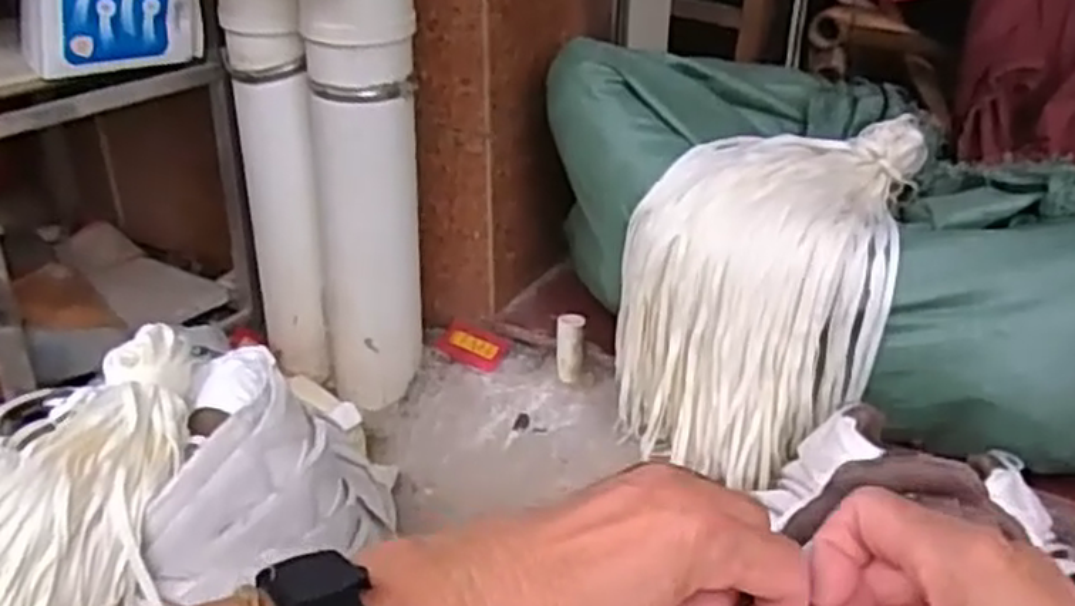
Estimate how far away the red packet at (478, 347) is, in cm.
123.9
